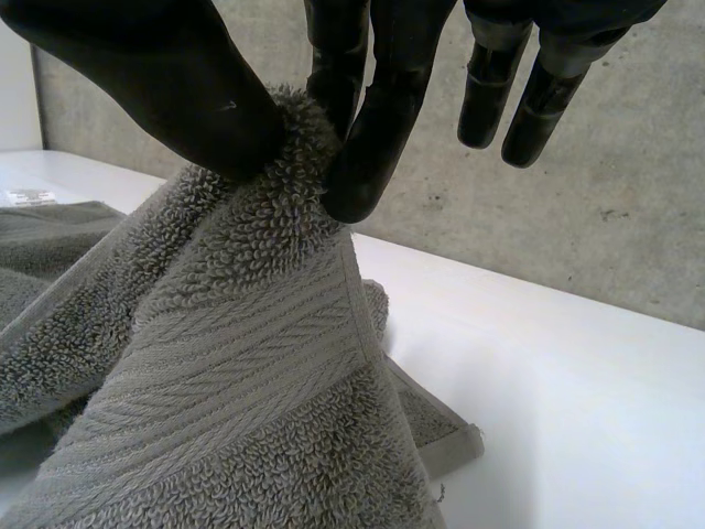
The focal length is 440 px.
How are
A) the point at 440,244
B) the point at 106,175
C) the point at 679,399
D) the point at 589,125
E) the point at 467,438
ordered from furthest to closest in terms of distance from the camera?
the point at 106,175, the point at 440,244, the point at 589,125, the point at 679,399, the point at 467,438

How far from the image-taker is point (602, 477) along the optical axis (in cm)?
28.1

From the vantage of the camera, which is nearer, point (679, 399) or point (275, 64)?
point (679, 399)

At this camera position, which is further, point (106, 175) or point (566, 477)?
point (106, 175)

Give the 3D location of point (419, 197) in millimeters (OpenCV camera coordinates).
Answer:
(96, -86, 591)

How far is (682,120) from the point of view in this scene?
45.1 centimetres

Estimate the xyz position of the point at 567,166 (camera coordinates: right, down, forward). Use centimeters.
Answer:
(25.8, -11.1, 50.8)

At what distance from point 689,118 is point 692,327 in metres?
0.238

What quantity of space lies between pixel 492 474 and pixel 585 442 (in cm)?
8.8

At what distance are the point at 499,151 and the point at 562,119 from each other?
0.076m

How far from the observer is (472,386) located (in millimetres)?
353

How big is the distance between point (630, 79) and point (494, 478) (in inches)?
17.11

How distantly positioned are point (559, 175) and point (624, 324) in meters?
0.186

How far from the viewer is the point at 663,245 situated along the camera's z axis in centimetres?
49.2

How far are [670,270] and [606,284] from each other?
6.7cm

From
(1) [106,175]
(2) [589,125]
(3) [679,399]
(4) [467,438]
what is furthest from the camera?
(1) [106,175]

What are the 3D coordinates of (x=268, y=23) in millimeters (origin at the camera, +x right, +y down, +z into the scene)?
(-113, -332, 603)

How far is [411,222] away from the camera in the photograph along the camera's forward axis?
1.988ft

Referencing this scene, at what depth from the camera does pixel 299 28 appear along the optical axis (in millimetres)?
587

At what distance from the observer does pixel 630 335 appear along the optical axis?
1.534ft

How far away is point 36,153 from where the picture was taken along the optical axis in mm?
809

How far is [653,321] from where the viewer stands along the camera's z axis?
50.7 cm
